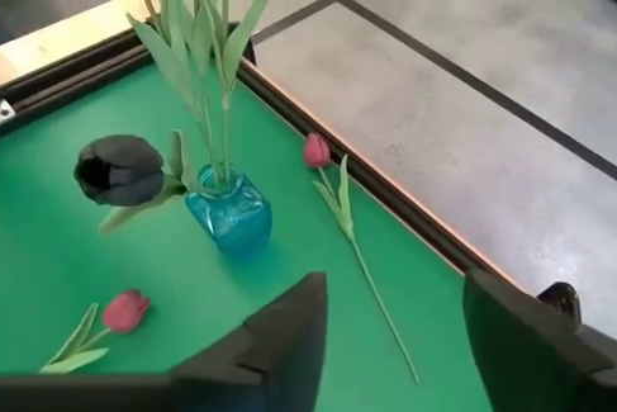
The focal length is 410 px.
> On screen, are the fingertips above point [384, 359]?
yes
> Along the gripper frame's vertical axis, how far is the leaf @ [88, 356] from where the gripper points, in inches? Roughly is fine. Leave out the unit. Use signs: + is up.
-8
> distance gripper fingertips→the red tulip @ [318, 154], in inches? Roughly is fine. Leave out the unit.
18
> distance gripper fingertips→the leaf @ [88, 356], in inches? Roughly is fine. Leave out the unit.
17
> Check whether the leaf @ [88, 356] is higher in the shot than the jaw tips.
no
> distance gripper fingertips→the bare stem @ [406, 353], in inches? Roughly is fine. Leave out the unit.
14
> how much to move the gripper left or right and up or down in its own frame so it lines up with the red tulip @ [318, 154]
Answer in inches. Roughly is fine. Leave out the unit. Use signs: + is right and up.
(-2, -2)
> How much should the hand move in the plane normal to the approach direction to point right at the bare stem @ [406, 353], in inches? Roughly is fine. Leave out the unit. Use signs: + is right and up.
(2, -9)
